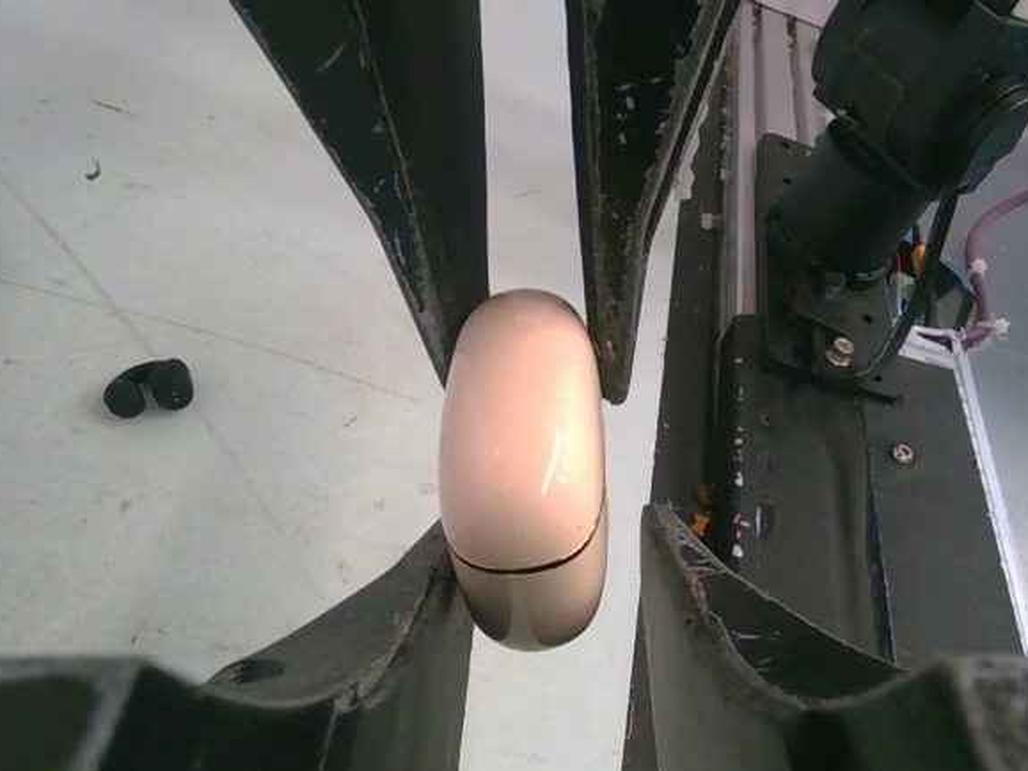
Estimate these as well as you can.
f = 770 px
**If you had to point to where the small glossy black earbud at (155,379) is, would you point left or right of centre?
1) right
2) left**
2

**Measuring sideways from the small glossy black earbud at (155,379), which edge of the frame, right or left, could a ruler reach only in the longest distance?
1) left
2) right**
2

